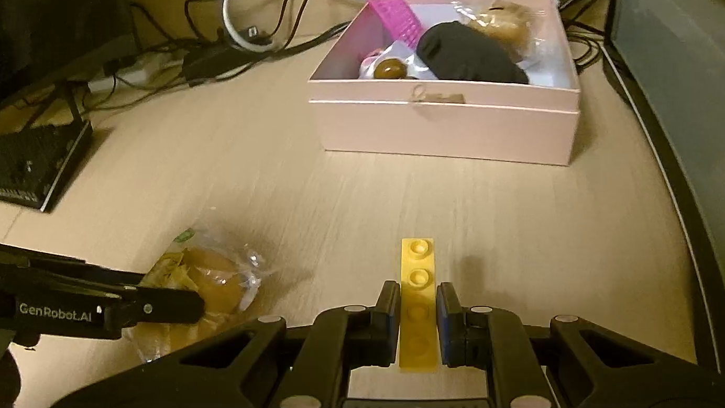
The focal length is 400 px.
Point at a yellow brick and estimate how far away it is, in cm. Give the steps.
Position in the image: (419, 301)
Edge pixels: (418, 238), (418, 372)
Span in the image = 372 − 238 = 134 px
True span ≈ 4.7 cm
Depth = focal length × true span / span in the image = 400 × 4.7 / 134 = 14.0 cm
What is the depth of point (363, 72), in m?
0.34
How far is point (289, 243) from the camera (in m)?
0.27
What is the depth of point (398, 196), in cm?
28.8
